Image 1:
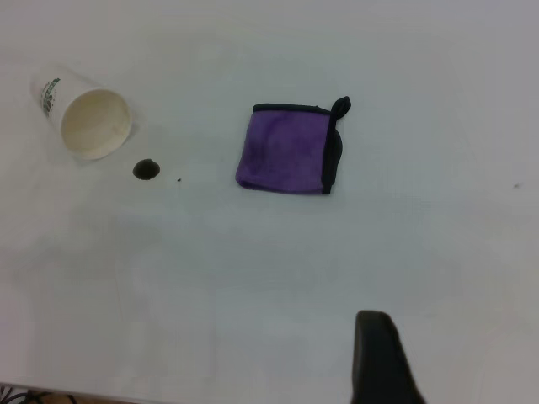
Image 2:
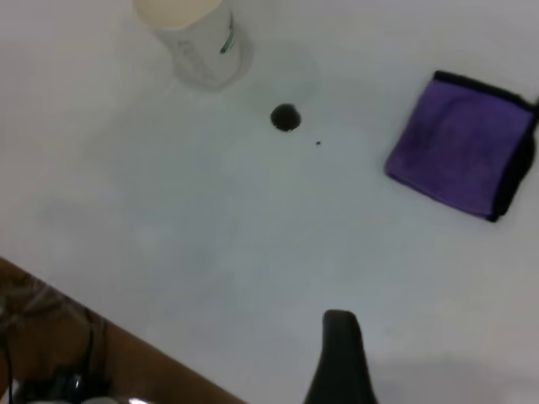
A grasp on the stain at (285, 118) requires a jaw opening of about three centimetres.
